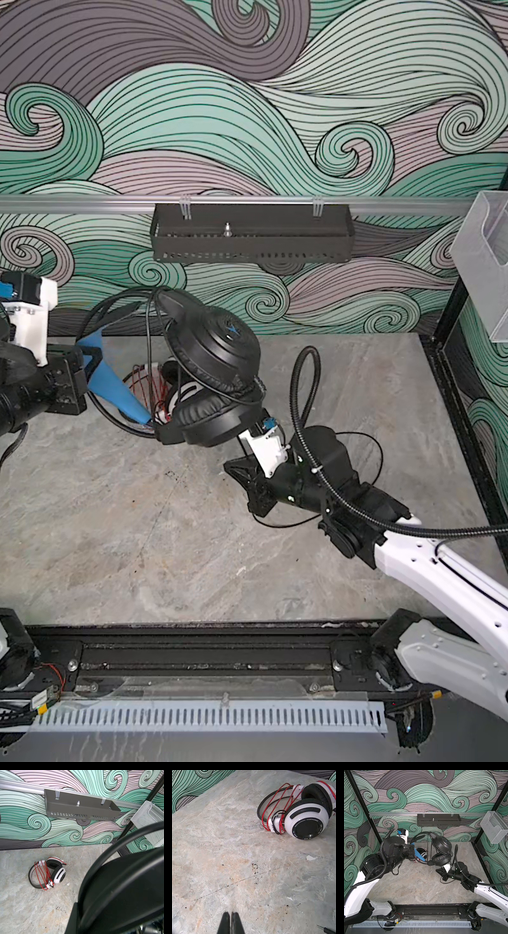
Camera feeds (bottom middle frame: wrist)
(1) Tell me how far into the scene the bench at 219,848 sits, measured from the camera. (Unit: centimetres) Return JSON.
Solution: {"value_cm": 42}
(2) Work out which of pixel 208,856 and pixel 304,910 is closer to the camera. Return JSON.
Solution: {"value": "pixel 304,910"}
(3) What is the distance between the camera and pixel 264,898 in centimetres? Return JSON.
Solution: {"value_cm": 33}
